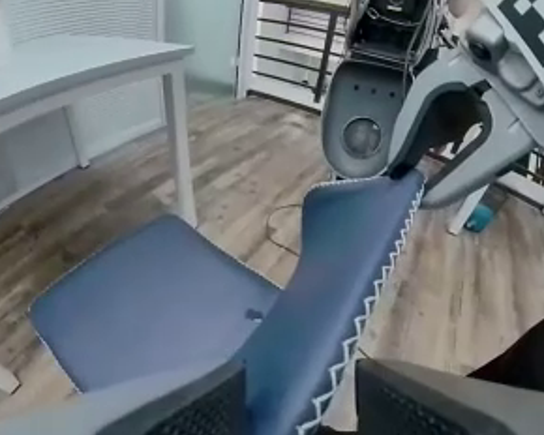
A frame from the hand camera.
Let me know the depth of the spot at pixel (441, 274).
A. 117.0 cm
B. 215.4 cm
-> A
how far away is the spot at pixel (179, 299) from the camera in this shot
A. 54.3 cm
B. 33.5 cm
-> A
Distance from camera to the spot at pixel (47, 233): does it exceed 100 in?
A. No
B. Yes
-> A
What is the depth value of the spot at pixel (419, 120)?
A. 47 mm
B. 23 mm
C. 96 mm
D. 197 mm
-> D
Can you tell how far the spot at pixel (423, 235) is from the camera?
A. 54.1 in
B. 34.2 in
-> A
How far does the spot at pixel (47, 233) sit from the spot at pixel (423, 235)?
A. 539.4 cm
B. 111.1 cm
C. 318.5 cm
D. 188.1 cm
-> D
